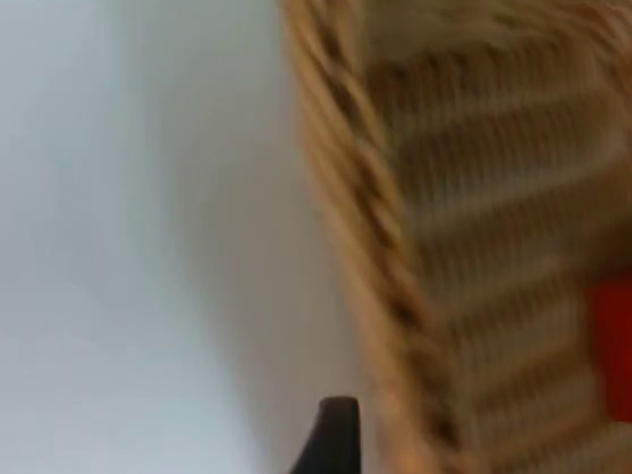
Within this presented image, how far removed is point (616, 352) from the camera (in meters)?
0.24

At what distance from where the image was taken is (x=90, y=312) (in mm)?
180

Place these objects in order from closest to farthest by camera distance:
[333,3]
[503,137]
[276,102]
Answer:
[333,3] < [276,102] < [503,137]

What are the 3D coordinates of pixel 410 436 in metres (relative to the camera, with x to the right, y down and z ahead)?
(0.023, 0.049, 0.170)

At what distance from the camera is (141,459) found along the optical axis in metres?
0.18

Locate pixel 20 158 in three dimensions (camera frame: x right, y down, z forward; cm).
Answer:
(-7.2, -1.9, 17.3)

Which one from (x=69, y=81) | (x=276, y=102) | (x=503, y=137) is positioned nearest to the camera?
(x=69, y=81)

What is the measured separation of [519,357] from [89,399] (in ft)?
0.46

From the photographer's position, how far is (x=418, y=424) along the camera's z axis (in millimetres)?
165

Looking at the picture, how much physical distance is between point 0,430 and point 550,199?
0.19 m

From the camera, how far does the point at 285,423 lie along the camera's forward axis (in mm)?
205

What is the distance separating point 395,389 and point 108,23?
0.393 ft

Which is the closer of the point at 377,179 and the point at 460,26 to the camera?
the point at 377,179

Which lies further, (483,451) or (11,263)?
(483,451)

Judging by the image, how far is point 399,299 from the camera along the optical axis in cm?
16.3

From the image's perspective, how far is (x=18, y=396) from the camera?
171 mm

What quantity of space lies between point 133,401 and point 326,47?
10.3 cm

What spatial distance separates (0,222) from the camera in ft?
0.56

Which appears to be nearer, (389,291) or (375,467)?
(389,291)

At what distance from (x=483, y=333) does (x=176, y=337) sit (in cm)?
10.3

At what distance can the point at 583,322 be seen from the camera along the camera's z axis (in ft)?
0.82

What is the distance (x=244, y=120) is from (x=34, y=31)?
0.193ft

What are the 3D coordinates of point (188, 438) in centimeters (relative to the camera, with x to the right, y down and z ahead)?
(-3.5, 5.5, 19.1)
